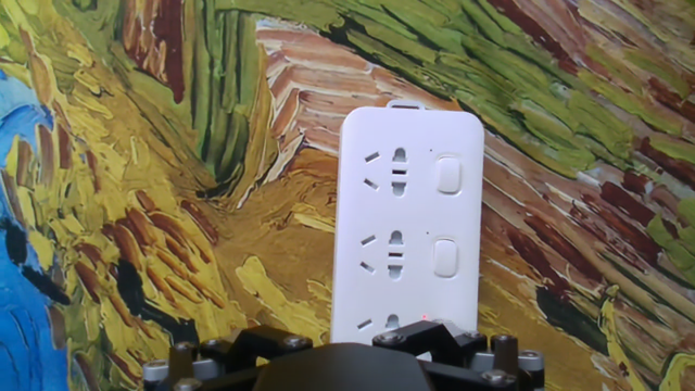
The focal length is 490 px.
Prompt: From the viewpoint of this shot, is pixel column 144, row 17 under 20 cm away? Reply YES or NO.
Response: NO

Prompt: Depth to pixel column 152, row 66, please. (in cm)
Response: 27.3

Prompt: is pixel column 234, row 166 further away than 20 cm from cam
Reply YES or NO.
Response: YES

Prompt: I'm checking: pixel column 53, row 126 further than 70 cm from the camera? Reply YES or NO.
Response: NO

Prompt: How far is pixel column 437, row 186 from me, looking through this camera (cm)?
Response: 25.4

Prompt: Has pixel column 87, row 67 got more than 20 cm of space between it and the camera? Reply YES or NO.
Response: YES

